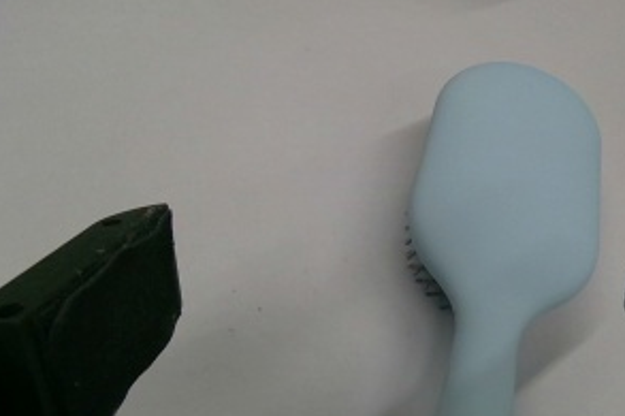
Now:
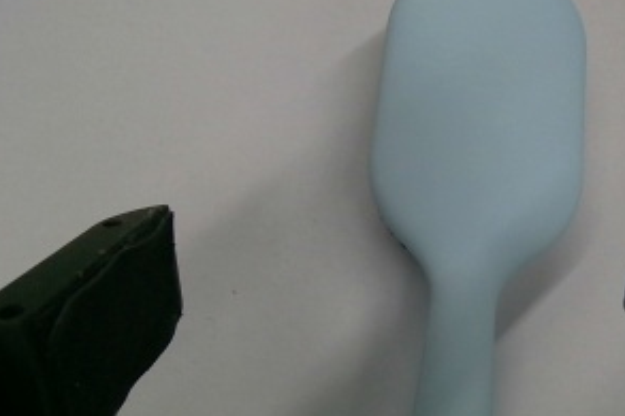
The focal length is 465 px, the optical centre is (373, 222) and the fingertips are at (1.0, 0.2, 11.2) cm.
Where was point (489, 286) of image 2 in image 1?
[513, 321]
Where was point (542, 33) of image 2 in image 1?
[565, 125]
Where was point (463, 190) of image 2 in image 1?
[494, 234]
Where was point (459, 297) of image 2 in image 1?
[484, 326]
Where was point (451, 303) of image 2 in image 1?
[476, 330]
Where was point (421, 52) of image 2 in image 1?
[463, 124]
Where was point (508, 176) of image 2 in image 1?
[534, 227]
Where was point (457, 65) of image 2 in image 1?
[493, 138]
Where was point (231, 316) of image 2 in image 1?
[252, 332]
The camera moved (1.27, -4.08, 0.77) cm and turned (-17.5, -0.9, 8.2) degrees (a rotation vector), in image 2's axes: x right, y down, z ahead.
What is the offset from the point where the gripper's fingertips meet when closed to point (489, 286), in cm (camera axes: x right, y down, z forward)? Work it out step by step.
Match in image 1: (513, 321)
Lens distortion: small
With the camera's turn undone = (513, 321) rotated by (17.5, 0.9, -8.2) degrees = (522, 157)
Shift in y = 157 - 286 = -129 px
Pixels from centre = 157 - 222 = -65 px
Depth = (focal length * move down - pixels from centre * move ahead) / shift = (465 * (-4.08) - (-65) * 0.77) / (-129) = (-1897.2 - (-50.05)) / (-129) = -1847.15 / (-129) = 14.3 cm
Right of the camera = (x - centre x) * depth / focal length = (489 - 373) * 14.3 / 465 = 3.6 cm
Down from the camera = (y - centre y) * depth / focal length = (286 - 222) * 14.3 / 465 = 2.0 cm
From the fingertips = (right, down, depth) - fingertips = (3.6, 2.0, 14.3) - (1.0, 0.2, 11.2) = (2.6, 1.8, 3.1) cm
Between the fingers? no
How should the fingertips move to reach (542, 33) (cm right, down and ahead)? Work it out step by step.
Match in image 1: (565, 125)
Lens distortion: small
With the camera's turn undone = (565, 125) rotated by (17.5, 0.9, -8.2) degrees = (571, -72)
Shift in y = -72 - 33 = -105 px
Pixels from centre = -72 - 222 = -294 px
Depth = (focal length * move down - pixels from centre * move ahead) / shift = (465 * (-4.08) - (-294) * 0.77) / (-105) = (-1897.2 - (-226.38)) / (-105) = -1670.82 / (-105) = 15.9 cm
Right of the camera = (x - centre x) * depth / focal length = (542 - 373) * 15.9 / 465 = 5.8 cm
Down from the camera = (y - centre y) * depth / focal length = (33 - 222) * 15.9 / 465 = -6.5 cm
From the fingertips = (right, down, depth) - fingertips = (5.8, -6.5, 15.9) - (1.0, 0.2, 11.2) = (4.8, -6.7, 4.7) cm
Between the fingers? no
